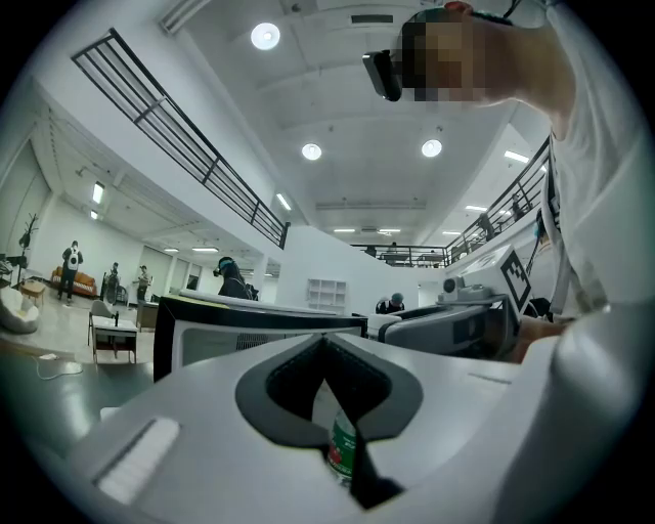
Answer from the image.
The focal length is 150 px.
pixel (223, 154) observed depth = 9 feet
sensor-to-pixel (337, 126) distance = 12 feet
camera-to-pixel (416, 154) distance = 13 feet
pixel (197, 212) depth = 7 feet
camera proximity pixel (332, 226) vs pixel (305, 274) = pixel (305, 274)
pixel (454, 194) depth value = 16 feet
